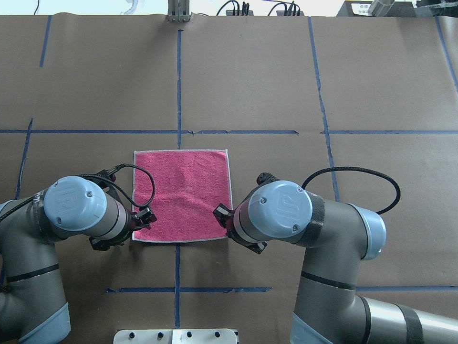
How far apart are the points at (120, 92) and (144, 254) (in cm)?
45.3
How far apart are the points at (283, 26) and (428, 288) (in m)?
0.805
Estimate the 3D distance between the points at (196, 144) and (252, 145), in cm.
14.9
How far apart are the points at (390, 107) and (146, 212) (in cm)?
74.9
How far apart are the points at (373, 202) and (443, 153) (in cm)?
25.7
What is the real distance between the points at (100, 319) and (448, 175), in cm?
92.9
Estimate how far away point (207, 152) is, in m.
0.881
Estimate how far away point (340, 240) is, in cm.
46.2
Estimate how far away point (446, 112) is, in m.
0.929
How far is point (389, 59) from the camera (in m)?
0.984
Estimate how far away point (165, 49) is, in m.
0.994
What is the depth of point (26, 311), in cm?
47.2
